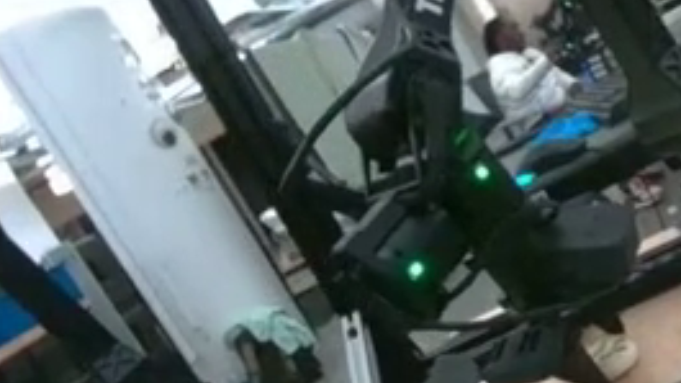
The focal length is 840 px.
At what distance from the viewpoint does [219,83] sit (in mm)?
784

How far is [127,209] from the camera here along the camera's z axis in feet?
12.46

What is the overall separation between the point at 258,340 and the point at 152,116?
105.9 centimetres

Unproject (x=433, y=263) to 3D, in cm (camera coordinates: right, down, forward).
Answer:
(5.8, 4.4, 51.7)

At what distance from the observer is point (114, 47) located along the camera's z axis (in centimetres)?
388.2

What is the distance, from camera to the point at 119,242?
376.3 centimetres

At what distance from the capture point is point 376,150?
0.57 metres

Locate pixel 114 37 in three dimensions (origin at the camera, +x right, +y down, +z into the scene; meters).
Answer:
(-0.919, -0.645, 3.890)

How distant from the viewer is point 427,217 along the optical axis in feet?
1.73

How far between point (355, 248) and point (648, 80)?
298 mm

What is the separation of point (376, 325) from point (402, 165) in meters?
0.29

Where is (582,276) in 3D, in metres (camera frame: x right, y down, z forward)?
(0.165, 0.058, 0.554)

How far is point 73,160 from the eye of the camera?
3.77m

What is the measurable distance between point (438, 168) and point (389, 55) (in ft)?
0.26

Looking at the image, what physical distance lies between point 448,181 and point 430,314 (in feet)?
0.28

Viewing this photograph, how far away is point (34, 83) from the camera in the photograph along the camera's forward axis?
3.79 m

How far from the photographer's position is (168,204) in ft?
12.58

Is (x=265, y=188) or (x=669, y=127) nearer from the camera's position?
(x=669, y=127)

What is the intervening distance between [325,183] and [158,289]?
10.197 ft
